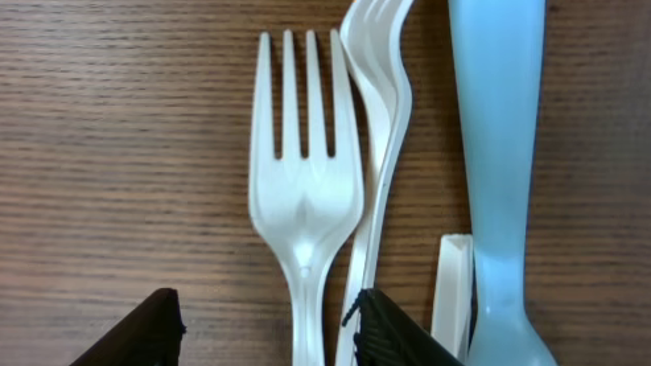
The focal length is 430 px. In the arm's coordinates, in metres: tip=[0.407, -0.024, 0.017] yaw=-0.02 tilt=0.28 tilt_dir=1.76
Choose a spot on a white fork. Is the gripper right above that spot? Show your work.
White fork: at (305, 189)
Where the gripper would land: (273, 267)
Gap right in the picture ≈ 0.008 m
Gap up in the picture ≈ 0.024 m
Picture right, in the arm's axes = (cos(yaw), sin(yaw)) = (cos(-0.02), sin(-0.02)) = (1.000, -0.020)
Picture up, in the arm's axes = (-sin(yaw), cos(yaw)) = (0.020, 1.000)
Move = gap right × picture right + gap up × picture up = 0.008 × (1.000, -0.020) + 0.024 × (0.020, 1.000) = (0.008, 0.024) m
Target = tip + move = (0.407, -0.024) + (0.008, 0.024) = (0.415, 0.000) m
Distance to move = √(0.008² + 0.024²) = 0.025 m
Lined up (within 0.02 m)? 0.025 ≥ 0.02, so no
